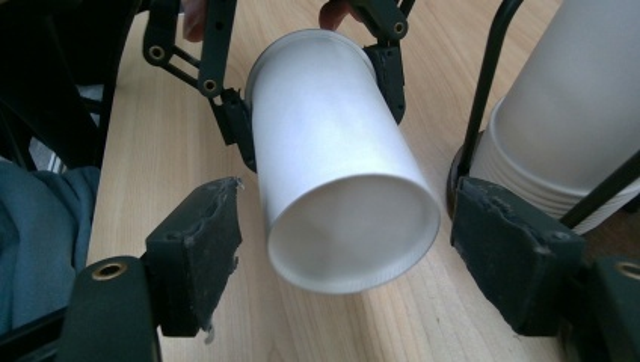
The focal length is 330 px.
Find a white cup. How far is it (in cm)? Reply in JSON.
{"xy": [349, 207], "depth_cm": 10.2}
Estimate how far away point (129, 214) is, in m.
0.255
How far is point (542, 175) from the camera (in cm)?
15.0
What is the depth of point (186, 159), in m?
0.278
